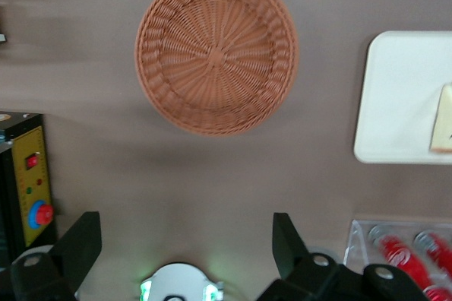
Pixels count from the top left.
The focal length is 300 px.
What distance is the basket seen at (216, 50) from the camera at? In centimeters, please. 56
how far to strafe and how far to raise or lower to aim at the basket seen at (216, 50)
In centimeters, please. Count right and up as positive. [+3, +12]
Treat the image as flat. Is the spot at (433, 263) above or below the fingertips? below
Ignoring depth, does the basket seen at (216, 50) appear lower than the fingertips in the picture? no
